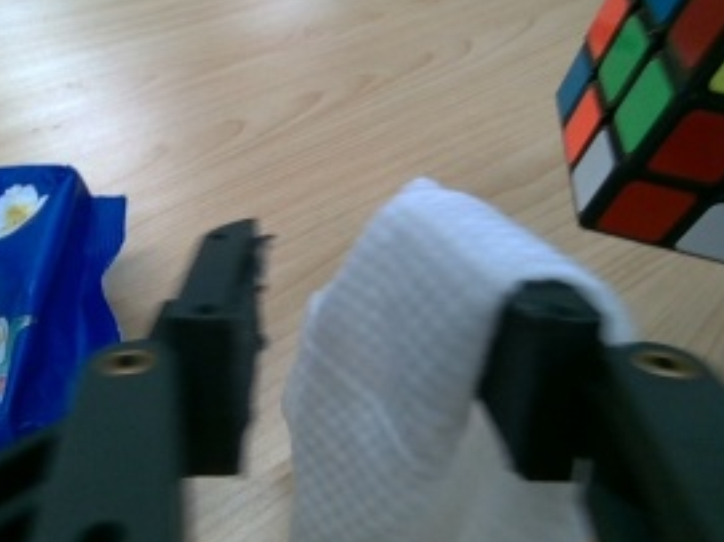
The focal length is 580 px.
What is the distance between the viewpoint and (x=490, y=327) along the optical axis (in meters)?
0.095

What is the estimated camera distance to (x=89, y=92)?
0.957ft

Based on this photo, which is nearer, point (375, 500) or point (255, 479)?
point (375, 500)

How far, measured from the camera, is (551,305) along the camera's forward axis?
8.7cm

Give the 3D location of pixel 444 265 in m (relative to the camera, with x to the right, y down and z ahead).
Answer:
(0.014, -0.001, 0.099)

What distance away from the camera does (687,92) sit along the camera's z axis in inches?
4.53

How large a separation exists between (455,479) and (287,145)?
0.203 metres

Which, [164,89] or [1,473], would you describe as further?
[164,89]

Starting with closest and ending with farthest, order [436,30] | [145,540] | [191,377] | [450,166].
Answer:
[145,540] < [191,377] < [450,166] < [436,30]

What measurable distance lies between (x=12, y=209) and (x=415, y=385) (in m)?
0.149

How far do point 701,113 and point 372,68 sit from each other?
24.5 centimetres

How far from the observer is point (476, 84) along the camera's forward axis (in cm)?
33.8

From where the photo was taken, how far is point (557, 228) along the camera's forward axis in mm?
263

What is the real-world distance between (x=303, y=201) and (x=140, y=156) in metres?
0.082

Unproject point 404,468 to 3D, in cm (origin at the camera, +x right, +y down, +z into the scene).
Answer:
(0.8, 3.7, 11.2)

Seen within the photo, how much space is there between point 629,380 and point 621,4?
0.108m

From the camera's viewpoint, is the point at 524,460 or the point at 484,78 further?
the point at 484,78

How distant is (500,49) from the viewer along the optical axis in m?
0.368

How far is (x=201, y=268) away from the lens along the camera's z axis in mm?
86

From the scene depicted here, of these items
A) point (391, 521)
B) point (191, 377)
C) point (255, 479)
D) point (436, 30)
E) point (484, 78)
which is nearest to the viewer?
point (191, 377)

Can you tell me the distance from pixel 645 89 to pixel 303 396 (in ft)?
0.330

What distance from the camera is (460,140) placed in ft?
0.980

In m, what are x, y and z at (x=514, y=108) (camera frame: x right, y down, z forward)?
(0.082, -0.089, 0.324)
